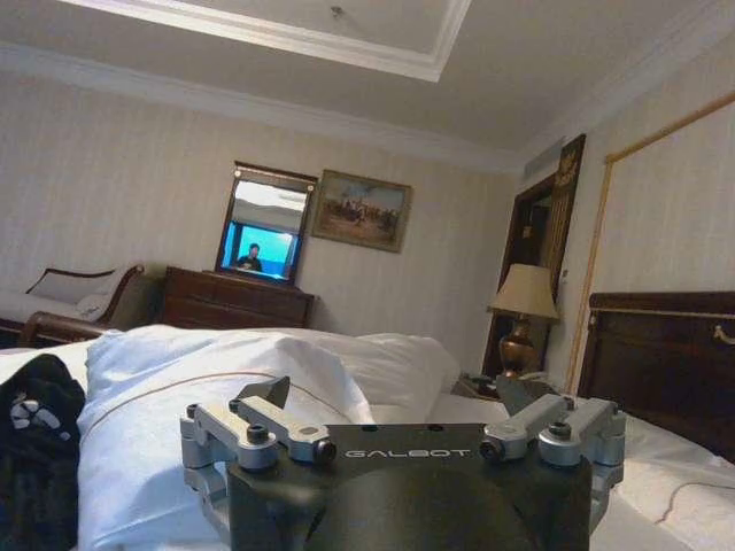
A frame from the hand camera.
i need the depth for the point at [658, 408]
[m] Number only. 1.70
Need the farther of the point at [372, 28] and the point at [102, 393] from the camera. point at [372, 28]
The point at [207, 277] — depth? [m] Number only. 3.43
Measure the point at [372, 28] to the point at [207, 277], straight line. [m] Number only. 2.08
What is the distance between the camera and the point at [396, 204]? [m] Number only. 3.97
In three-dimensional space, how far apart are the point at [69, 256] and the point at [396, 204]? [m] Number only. 2.85
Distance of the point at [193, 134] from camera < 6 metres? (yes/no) Yes.
